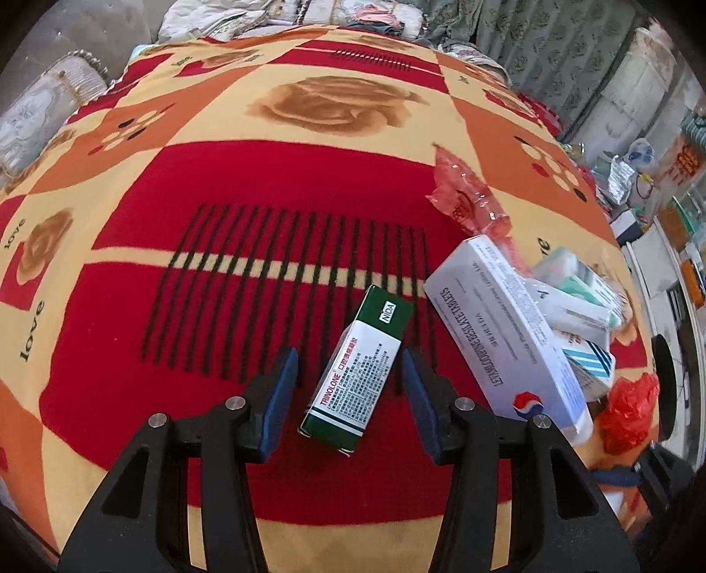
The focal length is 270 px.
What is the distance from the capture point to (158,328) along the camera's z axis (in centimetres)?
11.8

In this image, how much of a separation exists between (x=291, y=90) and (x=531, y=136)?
1.349ft

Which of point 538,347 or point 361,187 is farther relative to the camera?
point 361,187

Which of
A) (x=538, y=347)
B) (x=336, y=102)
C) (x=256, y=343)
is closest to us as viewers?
(x=538, y=347)

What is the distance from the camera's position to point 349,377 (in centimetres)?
10.6

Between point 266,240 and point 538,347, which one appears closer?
point 538,347

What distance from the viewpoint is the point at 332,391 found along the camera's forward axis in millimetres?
102

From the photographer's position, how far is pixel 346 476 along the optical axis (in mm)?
103

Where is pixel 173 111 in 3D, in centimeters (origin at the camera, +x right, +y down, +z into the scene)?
(-22.8, -22.8, 24.0)

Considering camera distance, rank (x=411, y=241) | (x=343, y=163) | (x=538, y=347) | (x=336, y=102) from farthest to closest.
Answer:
1. (x=336, y=102)
2. (x=343, y=163)
3. (x=411, y=241)
4. (x=538, y=347)

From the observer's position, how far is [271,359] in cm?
12.4

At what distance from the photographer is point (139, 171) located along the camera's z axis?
0.559 ft

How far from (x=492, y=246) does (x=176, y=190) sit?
21.1 cm

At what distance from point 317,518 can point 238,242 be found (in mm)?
154

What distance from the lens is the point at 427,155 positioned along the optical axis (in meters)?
0.229

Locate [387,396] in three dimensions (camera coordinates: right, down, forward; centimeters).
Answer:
(1.8, 5.3, 12.5)

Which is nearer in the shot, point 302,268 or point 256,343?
point 256,343

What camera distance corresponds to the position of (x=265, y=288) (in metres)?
0.141

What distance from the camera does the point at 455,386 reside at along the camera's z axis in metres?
0.132

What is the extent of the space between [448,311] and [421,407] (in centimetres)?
6.8

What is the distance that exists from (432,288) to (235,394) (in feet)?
0.383

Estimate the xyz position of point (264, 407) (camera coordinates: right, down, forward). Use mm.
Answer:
(-26, 37, 76)

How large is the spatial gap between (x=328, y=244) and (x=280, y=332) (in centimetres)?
6.1
